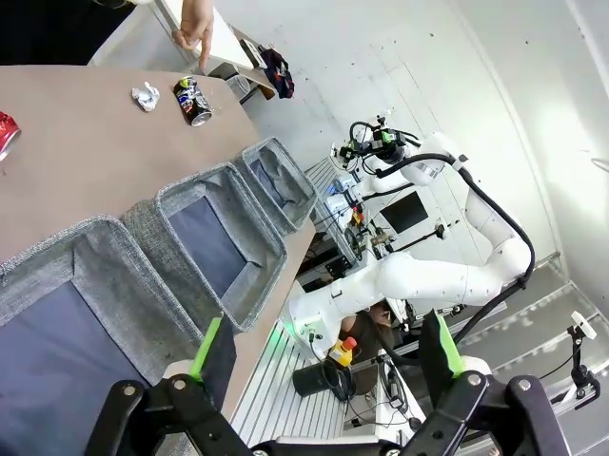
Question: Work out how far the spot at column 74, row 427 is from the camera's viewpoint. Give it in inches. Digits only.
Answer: 9

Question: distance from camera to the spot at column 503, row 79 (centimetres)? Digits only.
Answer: 278

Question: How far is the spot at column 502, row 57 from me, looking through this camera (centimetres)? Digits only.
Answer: 253

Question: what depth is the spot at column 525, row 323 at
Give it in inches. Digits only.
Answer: 118

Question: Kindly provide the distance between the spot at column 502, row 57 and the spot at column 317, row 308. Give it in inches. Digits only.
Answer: 118

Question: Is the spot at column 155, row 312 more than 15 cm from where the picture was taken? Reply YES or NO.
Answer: YES

